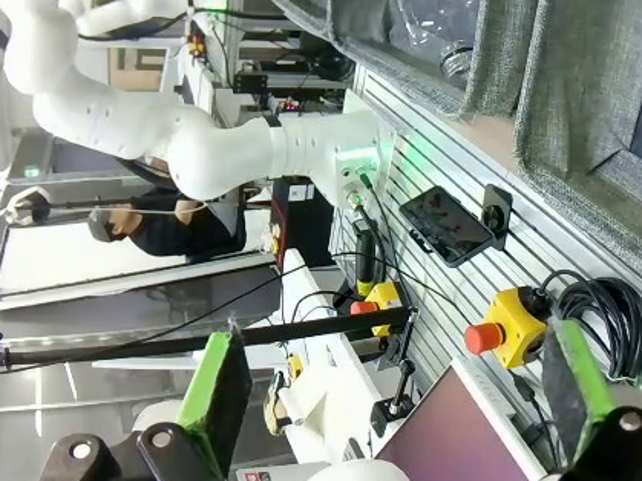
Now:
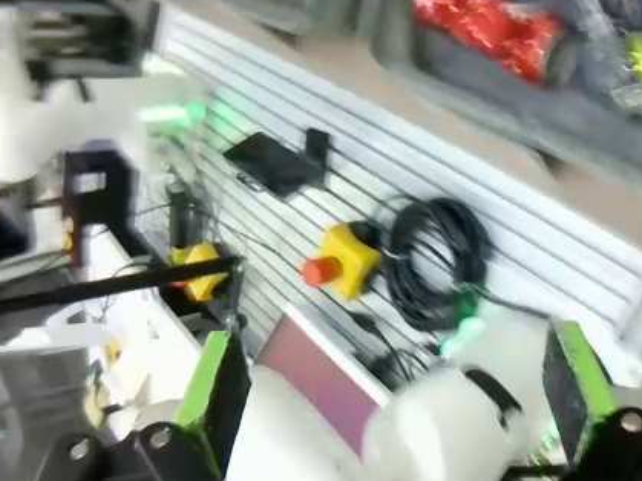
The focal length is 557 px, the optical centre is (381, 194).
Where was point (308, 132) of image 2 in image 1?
[490, 190]
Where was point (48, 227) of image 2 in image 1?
[258, 228]
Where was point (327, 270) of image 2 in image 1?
[488, 337]
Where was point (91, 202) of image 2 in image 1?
[296, 216]
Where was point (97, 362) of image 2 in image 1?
[280, 373]
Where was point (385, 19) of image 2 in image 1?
[534, 117]
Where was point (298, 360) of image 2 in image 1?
[456, 414]
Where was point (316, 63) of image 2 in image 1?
[482, 138]
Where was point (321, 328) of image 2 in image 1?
[482, 385]
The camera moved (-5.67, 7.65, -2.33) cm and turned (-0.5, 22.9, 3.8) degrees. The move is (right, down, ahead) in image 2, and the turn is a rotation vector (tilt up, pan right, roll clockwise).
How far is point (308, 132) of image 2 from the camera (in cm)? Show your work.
Match in image 1: (490, 190)
Lens distortion: small
Without the rotation = (490, 190) rotated by (0.5, -22.9, -3.8) degrees = (264, 185)
Disparity in y = 185 − 132 = 53 px
Pixels from centre = 185 − 194 = -9 px
Depth = (focal length × move down − pixels from centre × move ahead) ÷ disparity = (557 × 7.65 − (-9) × (-2.33)) ÷ 53 = (4261.05 − 20.97) ÷ 53 = 4240.08 ÷ 53 = 80.0 cm
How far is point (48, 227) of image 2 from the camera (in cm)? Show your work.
Match in image 1: (258, 228)
Lens distortion: too large to triangulate
Depth ≈ 297.4 cm
